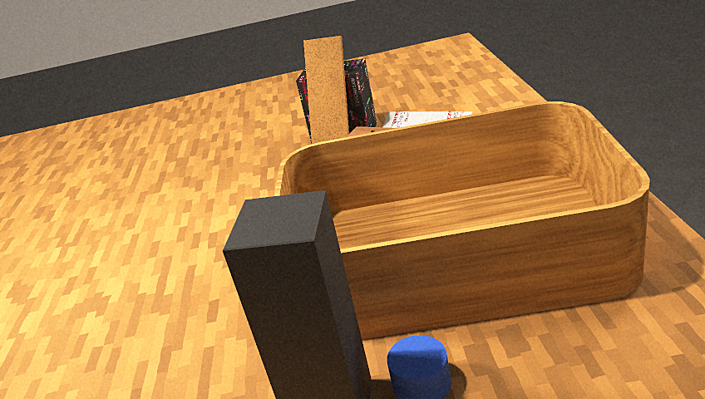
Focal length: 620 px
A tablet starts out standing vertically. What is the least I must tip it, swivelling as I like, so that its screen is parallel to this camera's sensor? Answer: 30°
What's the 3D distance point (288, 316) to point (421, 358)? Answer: 11.9 centimeters
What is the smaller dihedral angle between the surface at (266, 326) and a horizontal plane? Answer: 90°
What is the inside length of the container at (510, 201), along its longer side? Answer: 29.0 centimeters
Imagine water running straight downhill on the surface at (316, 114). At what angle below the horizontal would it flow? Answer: 62°
